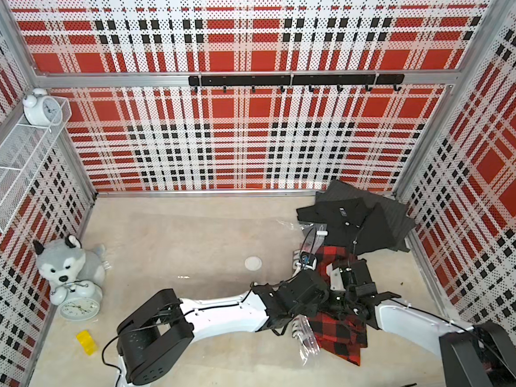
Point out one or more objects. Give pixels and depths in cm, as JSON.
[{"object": "black folded shirt", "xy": [358, 220], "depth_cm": 111.2}, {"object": "white alarm clock on shelf", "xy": [42, 109], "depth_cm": 81.0}, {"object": "husky plush toy", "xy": [64, 261], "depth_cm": 82.4}, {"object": "yellow small block", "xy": [88, 344], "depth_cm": 84.0}, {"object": "black hook rail", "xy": [367, 80], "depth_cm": 89.9}]
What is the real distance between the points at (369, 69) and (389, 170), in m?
0.43
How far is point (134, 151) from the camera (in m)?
1.14
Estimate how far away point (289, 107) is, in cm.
101.9
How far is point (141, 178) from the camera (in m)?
1.24
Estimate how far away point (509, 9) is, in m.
0.78
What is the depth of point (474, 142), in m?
0.90
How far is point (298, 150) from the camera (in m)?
1.17
